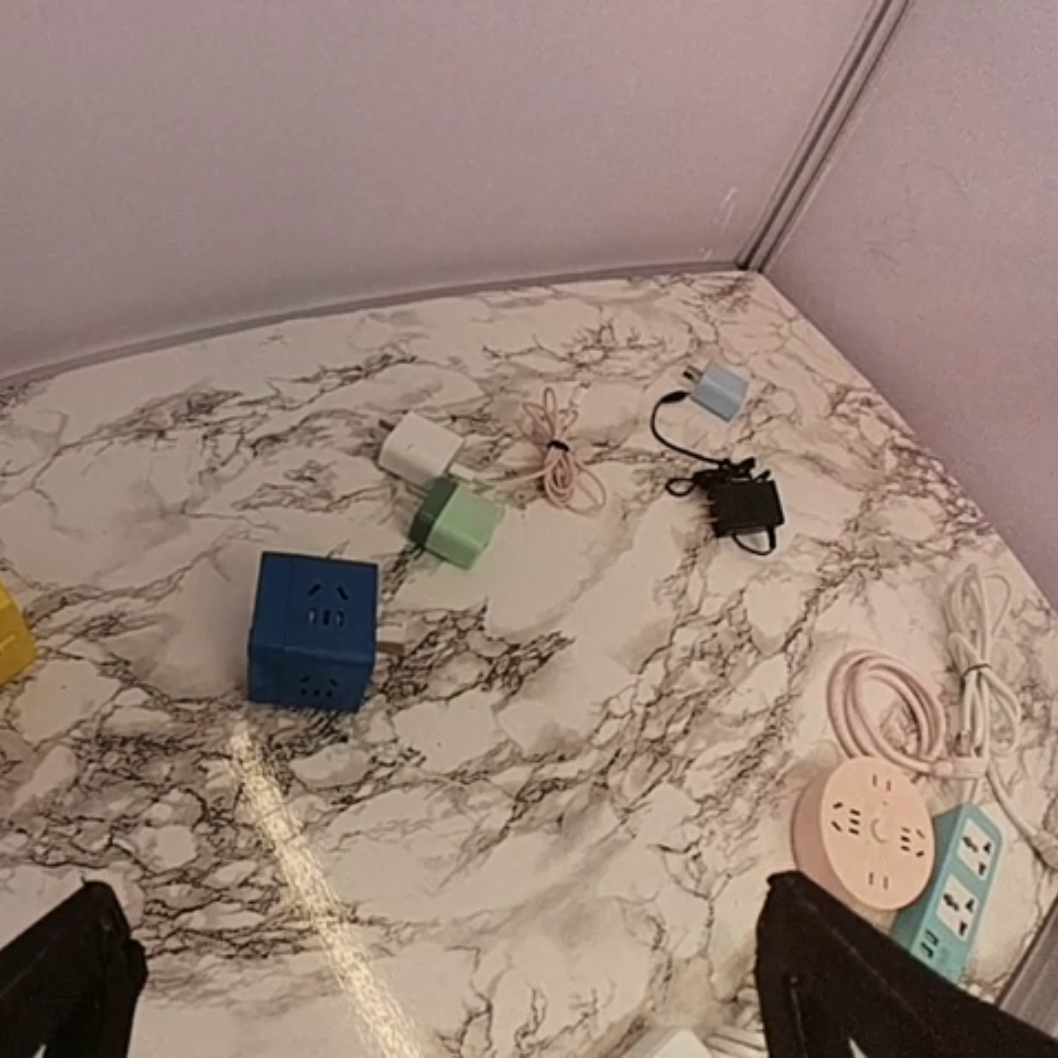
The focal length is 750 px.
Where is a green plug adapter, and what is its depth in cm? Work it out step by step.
Pixel: (455, 523)
Opposite edges: (423, 505), (489, 542)
Apparent span = √((489 − 423)² + (542 − 505)²) = 76 px
True span ≈ 4.4 cm
Distance from the camera = focal length × true span ÷ apparent span = 750 × 4.4 ÷ 76 = 43.4 cm
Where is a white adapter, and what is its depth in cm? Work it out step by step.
Pixel: (419, 450)
Opposite edges: (387, 435), (451, 466)
Apparent span = √((451 − 387)² + (466 − 435)²) = 71 px
True span ≈ 4.5 cm
Distance from the camera = focal length × true span ÷ apparent span = 750 × 4.5 ÷ 71 = 47.5 cm
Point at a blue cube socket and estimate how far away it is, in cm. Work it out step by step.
Pixel: (318, 605)
Opposite edges: (306, 705), (321, 558)
Apparent span = √((321 − 306)² + (705 − 558)²) = 148 px
True span ≈ 7.5 cm
Distance from the camera = focal length × true span ÷ apparent span = 750 × 7.5 ÷ 148 = 38.0 cm
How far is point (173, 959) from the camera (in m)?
0.289
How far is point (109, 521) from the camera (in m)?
0.417
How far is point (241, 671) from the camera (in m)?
0.383
